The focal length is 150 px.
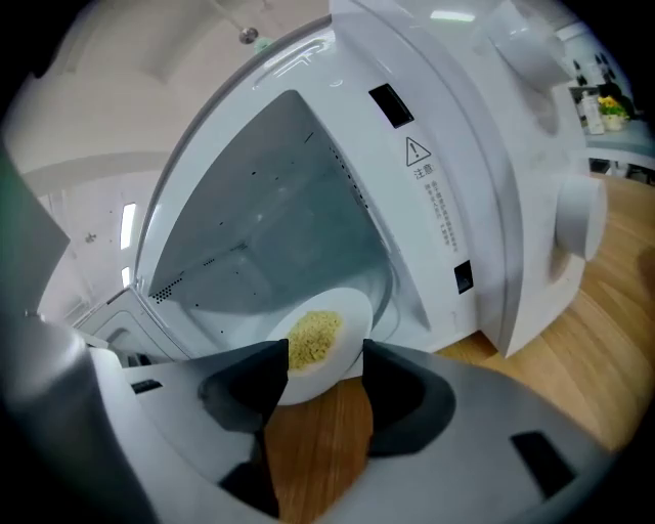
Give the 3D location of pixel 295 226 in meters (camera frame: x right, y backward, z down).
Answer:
(-0.073, -0.341, -0.087)

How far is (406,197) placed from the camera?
0.064 meters

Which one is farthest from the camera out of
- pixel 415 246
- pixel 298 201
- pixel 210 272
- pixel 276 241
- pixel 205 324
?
pixel 276 241

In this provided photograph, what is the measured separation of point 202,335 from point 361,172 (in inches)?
11.48

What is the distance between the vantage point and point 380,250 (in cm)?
28.2

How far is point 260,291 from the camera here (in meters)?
0.363

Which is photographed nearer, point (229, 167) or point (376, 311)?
point (229, 167)

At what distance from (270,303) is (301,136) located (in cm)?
34.3

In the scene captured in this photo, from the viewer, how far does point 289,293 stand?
383 millimetres

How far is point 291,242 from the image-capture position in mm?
357

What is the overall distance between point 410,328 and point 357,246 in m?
0.244

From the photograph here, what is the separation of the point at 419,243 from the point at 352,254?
0.893ft

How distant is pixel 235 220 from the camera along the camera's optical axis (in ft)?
0.819

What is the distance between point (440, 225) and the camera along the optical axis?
66 millimetres

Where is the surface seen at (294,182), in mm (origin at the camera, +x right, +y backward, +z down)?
(-59, -253, -147)

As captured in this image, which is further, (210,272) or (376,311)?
(210,272)

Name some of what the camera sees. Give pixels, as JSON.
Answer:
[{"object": "control panel", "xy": [531, 154]}]

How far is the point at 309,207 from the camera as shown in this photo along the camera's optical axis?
0.318 m
